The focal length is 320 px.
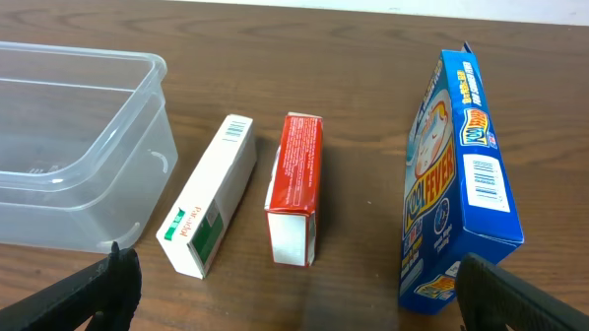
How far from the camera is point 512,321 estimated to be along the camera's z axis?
0.235ft

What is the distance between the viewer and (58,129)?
317 mm

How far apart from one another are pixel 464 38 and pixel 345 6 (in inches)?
8.02

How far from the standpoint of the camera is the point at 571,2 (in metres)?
0.500

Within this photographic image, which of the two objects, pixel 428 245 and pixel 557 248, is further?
pixel 557 248

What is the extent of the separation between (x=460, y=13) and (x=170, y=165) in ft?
1.747

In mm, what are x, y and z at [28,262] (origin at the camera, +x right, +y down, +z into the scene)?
(-196, 72, 236)

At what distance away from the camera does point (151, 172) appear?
0.849 feet

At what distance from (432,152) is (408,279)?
0.085 m

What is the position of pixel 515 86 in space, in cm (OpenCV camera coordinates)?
(27.9, -10.0, 39.5)

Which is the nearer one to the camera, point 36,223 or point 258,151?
point 36,223

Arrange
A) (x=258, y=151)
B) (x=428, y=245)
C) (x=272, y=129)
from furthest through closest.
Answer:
(x=272, y=129) > (x=258, y=151) > (x=428, y=245)

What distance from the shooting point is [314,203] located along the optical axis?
0.189m

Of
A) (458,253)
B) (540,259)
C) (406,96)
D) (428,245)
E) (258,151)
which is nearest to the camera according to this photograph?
(458,253)

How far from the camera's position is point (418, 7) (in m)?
0.537

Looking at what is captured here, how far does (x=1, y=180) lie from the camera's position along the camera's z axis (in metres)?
0.174

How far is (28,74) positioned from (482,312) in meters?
0.353

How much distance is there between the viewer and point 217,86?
388 millimetres

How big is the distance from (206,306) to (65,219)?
108 millimetres

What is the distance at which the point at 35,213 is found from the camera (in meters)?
0.204

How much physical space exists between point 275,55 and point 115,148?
29.1 cm

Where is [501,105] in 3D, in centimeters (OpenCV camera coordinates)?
(24.2, -7.0, 36.7)

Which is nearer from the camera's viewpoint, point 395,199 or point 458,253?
point 458,253
